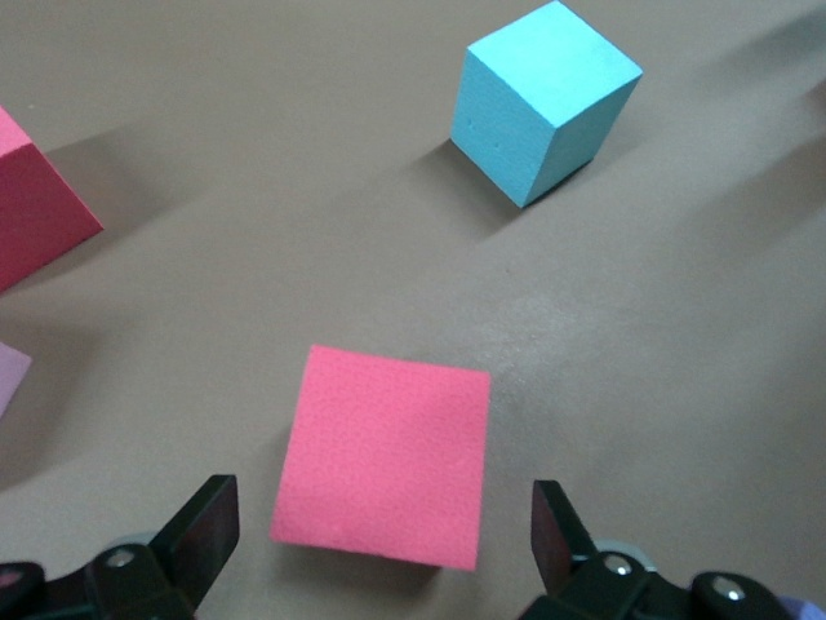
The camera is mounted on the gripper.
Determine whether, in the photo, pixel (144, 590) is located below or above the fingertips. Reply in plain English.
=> In the photo, pixel (144, 590) is below the fingertips.
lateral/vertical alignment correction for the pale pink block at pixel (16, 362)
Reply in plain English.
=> Move 0.154 m to the left and 0.040 m up to align with the pale pink block at pixel (16, 362).
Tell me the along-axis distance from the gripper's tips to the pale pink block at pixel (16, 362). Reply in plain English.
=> The pale pink block at pixel (16, 362): 0.043 m.
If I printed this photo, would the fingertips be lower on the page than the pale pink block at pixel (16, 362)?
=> Yes.
